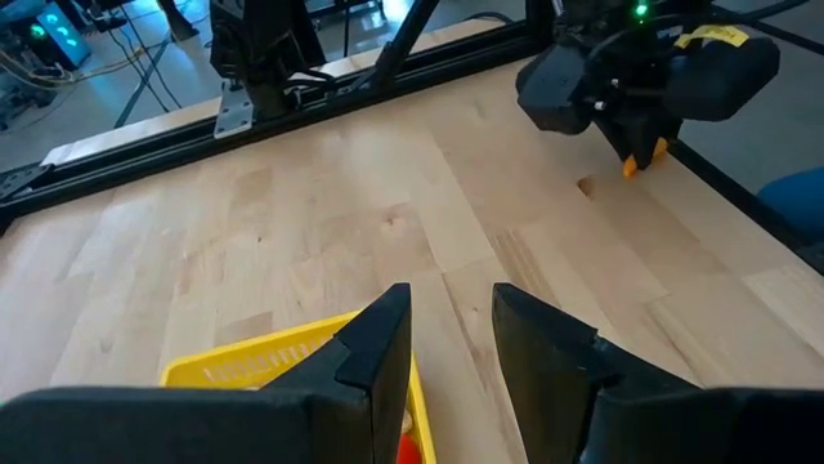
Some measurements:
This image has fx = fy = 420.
### where's the yellow basket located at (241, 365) from the tool tip, lateral vertical and depth
Give it in m. Roughly is fine.
left by 0.12, down by 0.11, forward by 0.12

